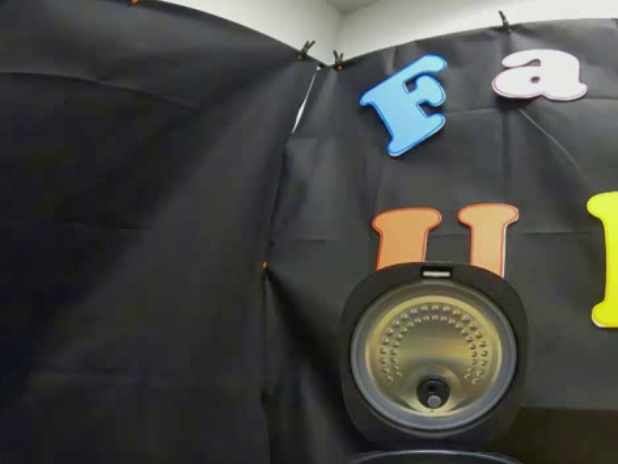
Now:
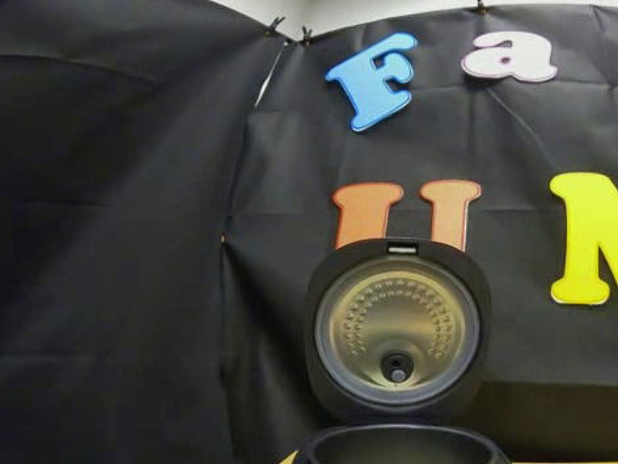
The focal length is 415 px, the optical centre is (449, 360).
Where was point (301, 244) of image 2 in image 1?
[341, 269]
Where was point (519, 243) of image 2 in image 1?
[559, 266]
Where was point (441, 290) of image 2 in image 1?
[477, 314]
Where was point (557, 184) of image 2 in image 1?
[594, 204]
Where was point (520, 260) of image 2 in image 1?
[560, 283]
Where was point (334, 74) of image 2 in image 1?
[368, 98]
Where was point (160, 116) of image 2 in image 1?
[197, 142]
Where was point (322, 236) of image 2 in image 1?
[362, 262]
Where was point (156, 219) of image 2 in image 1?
[197, 244]
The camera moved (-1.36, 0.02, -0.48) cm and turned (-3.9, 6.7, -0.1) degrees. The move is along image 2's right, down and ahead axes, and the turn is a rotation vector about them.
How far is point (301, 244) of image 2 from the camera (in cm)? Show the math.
Match in image 1: (341, 269)
Lens distortion: too large to triangulate
Depth by eye: about 78.8 cm
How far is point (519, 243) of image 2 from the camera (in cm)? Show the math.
Match in image 1: (559, 266)
Lens distortion: too large to triangulate
Depth by eye: about 73.1 cm
